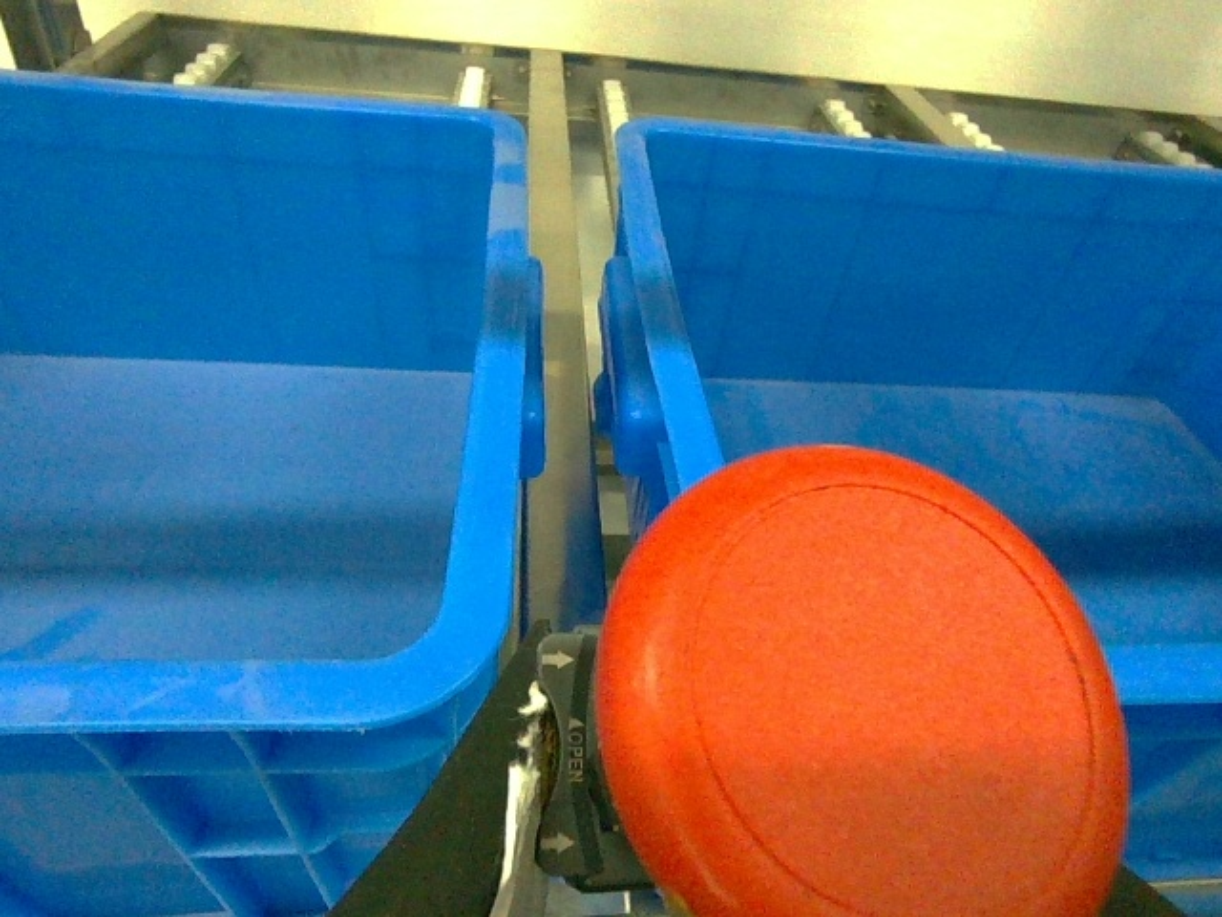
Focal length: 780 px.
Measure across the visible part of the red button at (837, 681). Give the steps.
Real size: about 4.3 cm
Endpoints: (596, 681), (1112, 681)
Apparent size = 1112 - 596 = 516 px
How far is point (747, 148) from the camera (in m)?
0.391
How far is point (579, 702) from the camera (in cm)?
8.0
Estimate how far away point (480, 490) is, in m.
0.198
